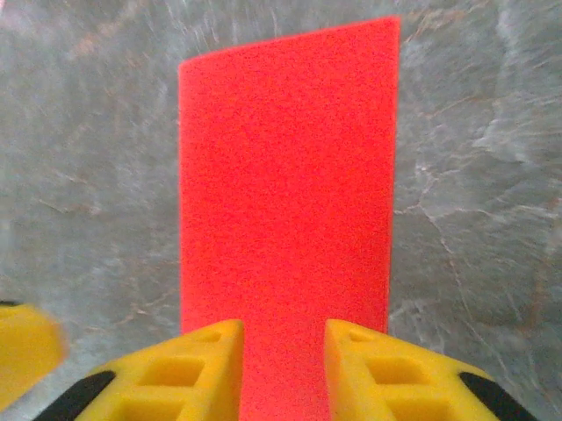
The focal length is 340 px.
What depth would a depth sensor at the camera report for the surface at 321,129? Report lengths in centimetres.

12.2

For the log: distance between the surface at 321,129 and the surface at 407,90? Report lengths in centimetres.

3.1

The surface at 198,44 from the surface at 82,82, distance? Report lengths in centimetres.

10.5

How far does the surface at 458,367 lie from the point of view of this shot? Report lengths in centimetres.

6.5

